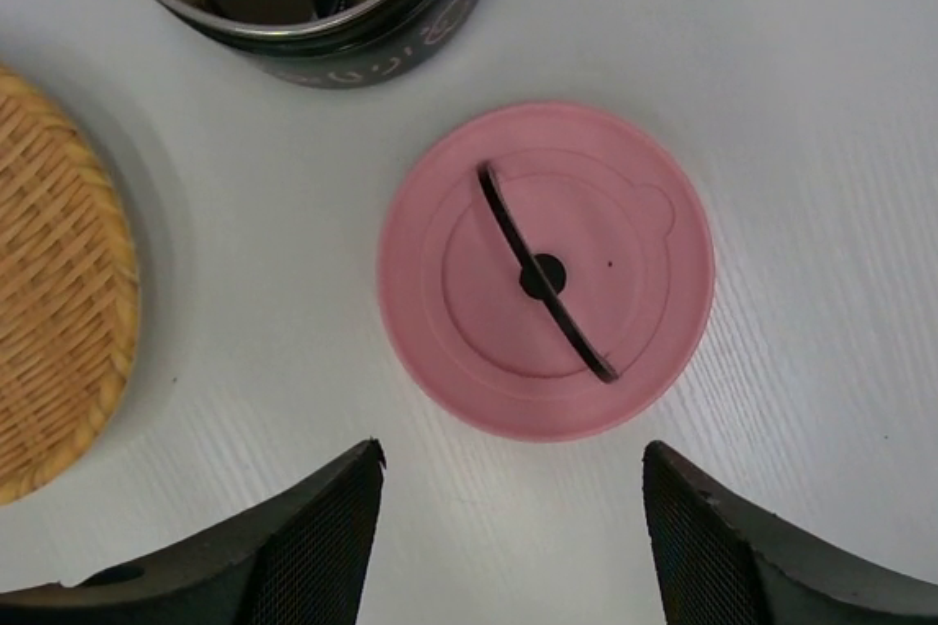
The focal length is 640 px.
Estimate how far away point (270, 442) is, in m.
0.262
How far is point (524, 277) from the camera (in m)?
0.230
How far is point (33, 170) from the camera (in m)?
0.233
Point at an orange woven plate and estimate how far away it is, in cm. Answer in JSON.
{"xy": [67, 251], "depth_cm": 23.8}
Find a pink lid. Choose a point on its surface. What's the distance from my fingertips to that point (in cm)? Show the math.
Where the fingertips would meet: at (507, 451), depth ≈ 14.9 cm
Pink lid: at (598, 202), depth ≈ 23.0 cm
Ahead = object depth − fingertip depth = 23.0 − 14.9 = 8.1 cm
Right of the fingertips ≈ 3.0 cm
Down from the fingertips ≈ -7.8 cm
Total distance = √(ahead² + right² + down²) = √(8.1² + 3.0² + (-7.8)²) = 11.6 cm
